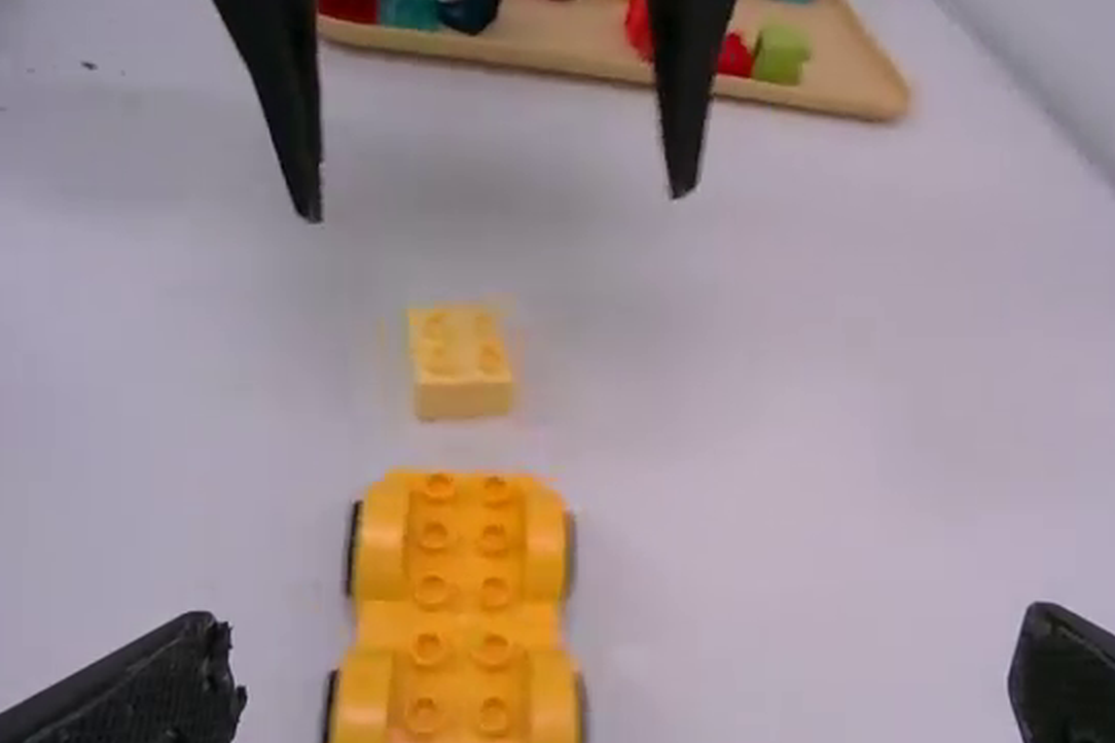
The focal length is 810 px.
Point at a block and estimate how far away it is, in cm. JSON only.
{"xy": [457, 348], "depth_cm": 26.9}
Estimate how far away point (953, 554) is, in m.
0.28
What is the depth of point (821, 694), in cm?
23.5
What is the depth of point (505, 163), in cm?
38.3
